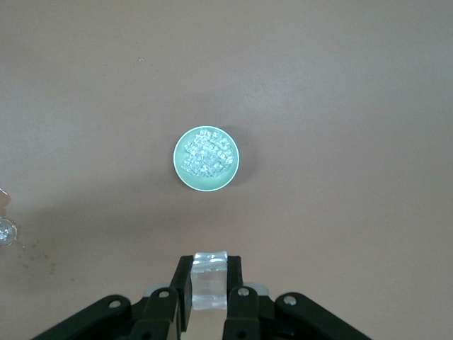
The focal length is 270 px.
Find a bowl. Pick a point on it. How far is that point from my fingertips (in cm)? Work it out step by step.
Where the fingertips would meet: pixel (210, 270), depth: about 16.4 cm
Bowl: pixel (179, 168), depth: about 57.7 cm
Forward = object depth - fingertip depth = 57.7 - 16.4 = 41.3 cm
Right of the fingertips: about -9.2 cm
Down from the fingertips: about -6.4 cm
Distance = sqrt(forward^2 + right^2 + down^2) = sqrt(41.3^2 + (-9.2)^2 + (-6.4)^2) = 42.8 cm
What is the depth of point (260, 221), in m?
0.631
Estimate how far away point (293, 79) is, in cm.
58.3
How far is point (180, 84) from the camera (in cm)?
58.9
